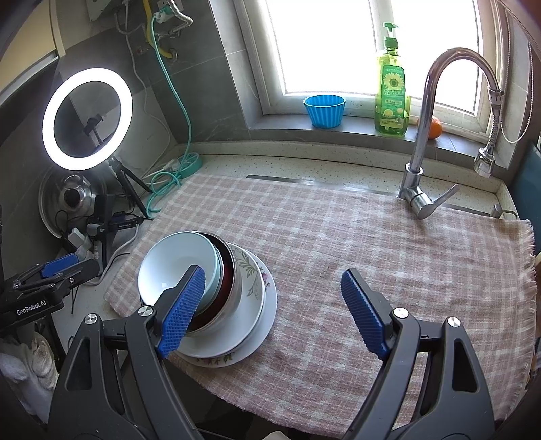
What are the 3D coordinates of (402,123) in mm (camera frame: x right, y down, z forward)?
(315, -216, 394)

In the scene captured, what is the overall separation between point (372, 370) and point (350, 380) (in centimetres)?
3.2

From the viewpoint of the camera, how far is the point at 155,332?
0.065m

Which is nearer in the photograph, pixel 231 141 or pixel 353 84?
pixel 353 84

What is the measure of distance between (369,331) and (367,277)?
0.237 meters

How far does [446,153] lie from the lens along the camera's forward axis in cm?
36.8

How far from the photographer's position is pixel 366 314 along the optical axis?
79 millimetres

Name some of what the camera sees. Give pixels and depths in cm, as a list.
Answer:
- white bowl (250, 305): 26.1 cm

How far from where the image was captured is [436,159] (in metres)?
0.393

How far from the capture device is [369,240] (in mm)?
324

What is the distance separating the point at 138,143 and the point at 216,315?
67.2 centimetres

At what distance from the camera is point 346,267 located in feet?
0.997

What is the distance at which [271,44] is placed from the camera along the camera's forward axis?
0.459 metres

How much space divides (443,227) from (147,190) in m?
0.814

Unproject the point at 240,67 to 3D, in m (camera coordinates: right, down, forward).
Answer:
(-0.087, -0.416, 0.483)

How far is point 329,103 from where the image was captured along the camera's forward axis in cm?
51.7

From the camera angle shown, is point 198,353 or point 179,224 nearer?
point 198,353
